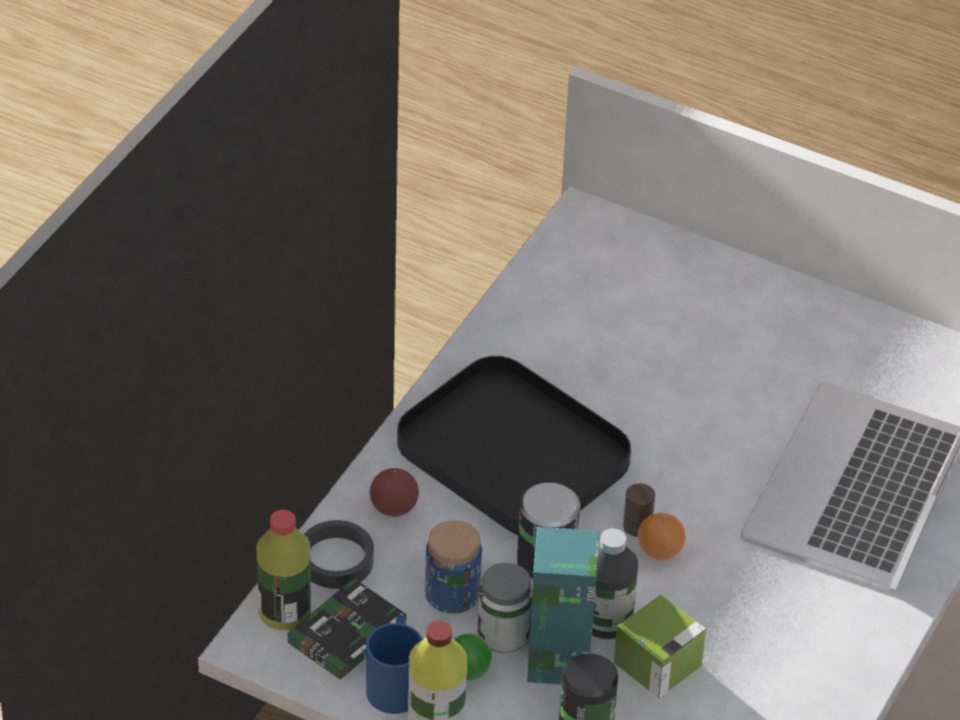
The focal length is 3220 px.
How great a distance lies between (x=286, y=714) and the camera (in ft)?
16.455

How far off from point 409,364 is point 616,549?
174.4 cm

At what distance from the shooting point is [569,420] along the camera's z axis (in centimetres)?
421.0

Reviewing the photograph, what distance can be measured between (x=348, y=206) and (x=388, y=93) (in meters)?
0.171

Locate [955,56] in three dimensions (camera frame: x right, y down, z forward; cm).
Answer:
(91.5, -58.4, 620.7)

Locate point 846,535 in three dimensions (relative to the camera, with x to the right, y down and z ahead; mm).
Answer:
(462, 221, 4067)

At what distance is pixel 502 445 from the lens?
4.174 meters

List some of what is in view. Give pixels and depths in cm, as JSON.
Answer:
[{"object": "tray", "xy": [510, 439], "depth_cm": 418.2}, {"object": "box", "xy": [659, 646], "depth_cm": 385.4}]

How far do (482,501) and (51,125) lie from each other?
2.157m

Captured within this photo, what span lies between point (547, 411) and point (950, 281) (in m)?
0.572

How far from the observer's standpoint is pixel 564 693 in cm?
375.8

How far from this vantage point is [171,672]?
4.629 meters

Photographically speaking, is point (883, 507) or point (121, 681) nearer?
point (883, 507)

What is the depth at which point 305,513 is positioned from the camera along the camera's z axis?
16.035 ft

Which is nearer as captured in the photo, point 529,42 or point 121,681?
point 121,681

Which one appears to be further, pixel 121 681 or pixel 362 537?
pixel 121 681

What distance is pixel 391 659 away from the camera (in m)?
3.888

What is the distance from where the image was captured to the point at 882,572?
13.207 ft
